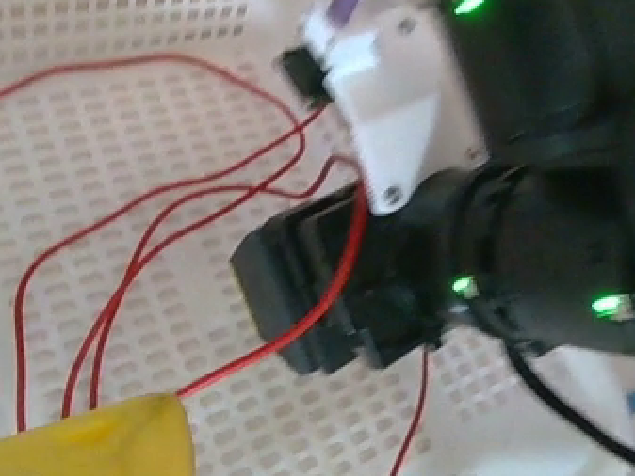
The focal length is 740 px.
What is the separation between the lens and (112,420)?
90 millimetres

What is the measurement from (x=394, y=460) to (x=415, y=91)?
0.728ft

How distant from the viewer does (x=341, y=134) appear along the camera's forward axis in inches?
17.19

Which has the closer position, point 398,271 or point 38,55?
point 398,271

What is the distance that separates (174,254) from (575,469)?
0.725 ft

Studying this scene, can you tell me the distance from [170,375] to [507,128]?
24.1cm

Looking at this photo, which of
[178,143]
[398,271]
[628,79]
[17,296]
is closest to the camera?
[628,79]

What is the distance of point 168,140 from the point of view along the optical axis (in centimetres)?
42.3

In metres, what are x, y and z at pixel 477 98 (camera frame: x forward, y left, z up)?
(0.187, -0.042, 0.036)

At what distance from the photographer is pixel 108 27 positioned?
409 millimetres

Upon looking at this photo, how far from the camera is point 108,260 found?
1.265 feet

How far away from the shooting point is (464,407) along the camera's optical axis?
39.7 cm

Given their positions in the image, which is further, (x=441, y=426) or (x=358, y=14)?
(x=441, y=426)

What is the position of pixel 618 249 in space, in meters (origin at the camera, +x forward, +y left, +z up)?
(0.174, -0.073, -0.003)

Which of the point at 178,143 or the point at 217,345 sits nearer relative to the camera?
the point at 217,345

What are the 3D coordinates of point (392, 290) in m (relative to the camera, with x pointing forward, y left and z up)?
(0.266, -0.027, -0.018)

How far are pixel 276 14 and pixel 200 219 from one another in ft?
0.450

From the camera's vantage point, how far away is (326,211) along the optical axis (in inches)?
10.41

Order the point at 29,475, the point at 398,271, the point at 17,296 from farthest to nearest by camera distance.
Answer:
the point at 17,296, the point at 398,271, the point at 29,475

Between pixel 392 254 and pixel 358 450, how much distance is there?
0.533 ft

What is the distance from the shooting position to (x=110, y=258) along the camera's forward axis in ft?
1.266

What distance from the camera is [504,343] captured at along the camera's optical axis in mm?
239

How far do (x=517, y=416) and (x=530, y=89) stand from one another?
0.236 metres
